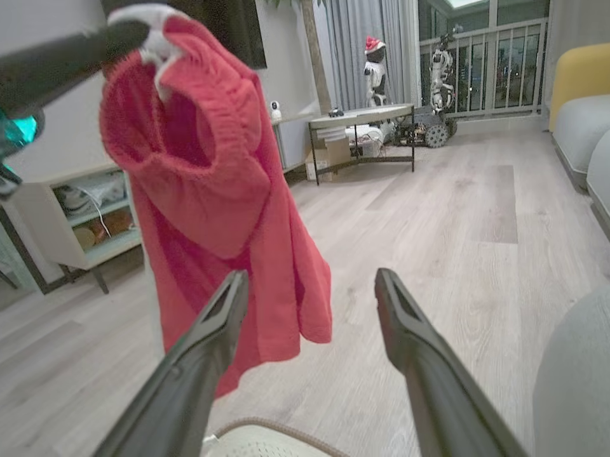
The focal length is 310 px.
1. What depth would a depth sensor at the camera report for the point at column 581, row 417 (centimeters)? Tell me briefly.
Roughly 29cm.
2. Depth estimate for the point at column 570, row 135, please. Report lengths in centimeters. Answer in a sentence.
I'd estimate 168cm.
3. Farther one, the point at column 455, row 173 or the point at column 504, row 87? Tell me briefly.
The point at column 504, row 87.
